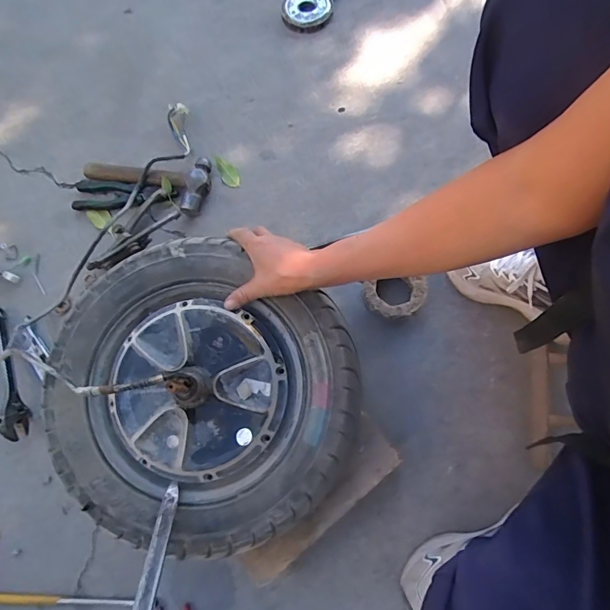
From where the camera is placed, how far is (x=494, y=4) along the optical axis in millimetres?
356

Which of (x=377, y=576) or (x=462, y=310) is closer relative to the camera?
(x=377, y=576)

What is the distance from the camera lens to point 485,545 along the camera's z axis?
28.8 cm

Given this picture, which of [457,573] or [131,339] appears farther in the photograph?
[131,339]

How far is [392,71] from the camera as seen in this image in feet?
2.734

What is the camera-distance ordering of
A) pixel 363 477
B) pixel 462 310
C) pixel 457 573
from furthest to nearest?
1. pixel 462 310
2. pixel 363 477
3. pixel 457 573

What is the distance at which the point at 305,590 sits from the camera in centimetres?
57.6

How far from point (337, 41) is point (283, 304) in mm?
659

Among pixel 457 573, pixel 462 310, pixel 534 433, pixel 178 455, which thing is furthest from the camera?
pixel 462 310

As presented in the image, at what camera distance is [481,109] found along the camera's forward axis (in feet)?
1.271

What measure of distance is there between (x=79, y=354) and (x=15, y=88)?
0.662 meters

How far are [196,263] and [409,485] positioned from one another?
45.3 centimetres

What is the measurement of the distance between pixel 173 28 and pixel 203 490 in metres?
0.919

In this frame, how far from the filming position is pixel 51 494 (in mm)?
635

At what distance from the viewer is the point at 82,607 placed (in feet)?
1.946

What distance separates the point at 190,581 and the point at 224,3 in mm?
1118

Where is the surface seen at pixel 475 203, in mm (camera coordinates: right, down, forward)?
(156, -92, 375)

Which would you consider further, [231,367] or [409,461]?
[409,461]

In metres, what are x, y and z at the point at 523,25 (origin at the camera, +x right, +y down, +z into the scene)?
(0.180, -0.230, 0.345)

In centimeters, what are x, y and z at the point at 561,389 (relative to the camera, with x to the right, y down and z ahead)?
(38.8, 12.8, 60.3)

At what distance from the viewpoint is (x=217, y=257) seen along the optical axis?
0.527 m

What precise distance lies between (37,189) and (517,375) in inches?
36.11

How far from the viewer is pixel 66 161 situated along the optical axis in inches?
31.22
